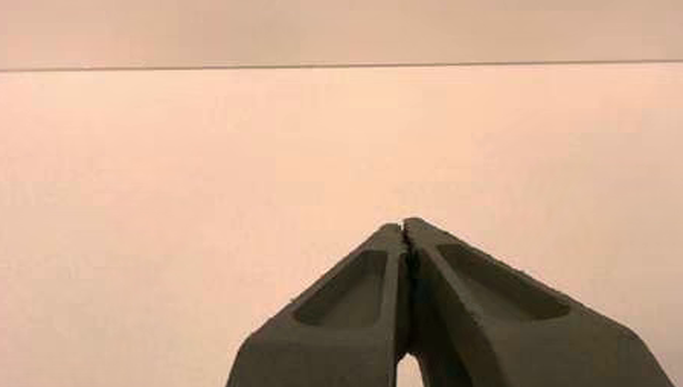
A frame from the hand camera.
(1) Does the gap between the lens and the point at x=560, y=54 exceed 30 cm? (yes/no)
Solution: yes
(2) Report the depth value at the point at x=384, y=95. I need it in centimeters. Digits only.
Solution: 62.2
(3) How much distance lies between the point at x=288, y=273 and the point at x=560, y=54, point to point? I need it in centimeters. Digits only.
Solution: 35.5
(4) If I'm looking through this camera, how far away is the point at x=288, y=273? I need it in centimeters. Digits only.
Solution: 51.4
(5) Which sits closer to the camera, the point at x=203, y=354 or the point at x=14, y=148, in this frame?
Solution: point at x=203, y=354
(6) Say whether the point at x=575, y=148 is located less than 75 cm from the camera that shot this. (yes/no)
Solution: yes
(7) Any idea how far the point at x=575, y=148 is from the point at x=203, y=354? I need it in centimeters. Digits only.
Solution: 36.3
